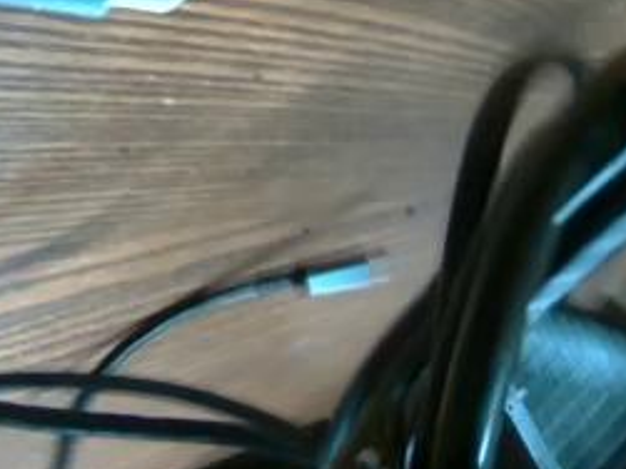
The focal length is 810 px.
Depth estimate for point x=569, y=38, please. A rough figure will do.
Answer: Point x=569, y=38 sits about 25 cm away.
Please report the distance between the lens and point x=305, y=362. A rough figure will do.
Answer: About 38 cm.
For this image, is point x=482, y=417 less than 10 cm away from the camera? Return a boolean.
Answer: true
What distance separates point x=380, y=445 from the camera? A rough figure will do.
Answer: 8 cm from the camera.
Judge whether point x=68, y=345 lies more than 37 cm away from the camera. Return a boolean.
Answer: false
